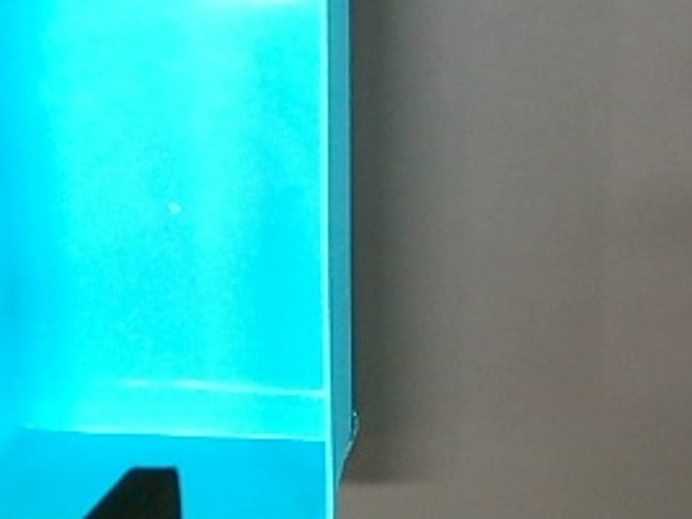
What's the camera's distance to the teal bin at (326, 274)? Use centimeters. No need to be exact. Tell me briefly. Answer: About 56 cm from the camera.
distance from the point at (104, 417) to the teal bin at (326, 274)? Use centimeters. No need to be exact. Answer in a sentence. Answer: My estimate is 23 cm.
Estimate depth: the point at (104, 417). Use centimeters. No need to be exact. Answer in a sentence. Answer: It's about 71 cm away.
Could you tell me how far apart the point at (548, 187) and the point at (231, 71) really are? Use centimeters. No need to be exact. Answer in a sentence. Answer: I'd say 21 cm.
distance from camera to the point at (548, 187)? Use centimeters. No need to be exact. Answer in a sentence. Answer: The camera is 61 cm from the point at (548, 187).
From the camera's point of view, is the point at (380, 386) more than 100 cm away? Answer yes or no. Answer: No.
Tell me the distance between the camera and the point at (231, 71). Use centimeters. No need to be exact. Answer in a sentence. Answer: It's about 63 cm away.
How far apart are the point at (393, 187) and the point at (380, 386) in real space, point to point? Use centimeters. No need to be exact. Tell me briefly. Answer: 13 cm
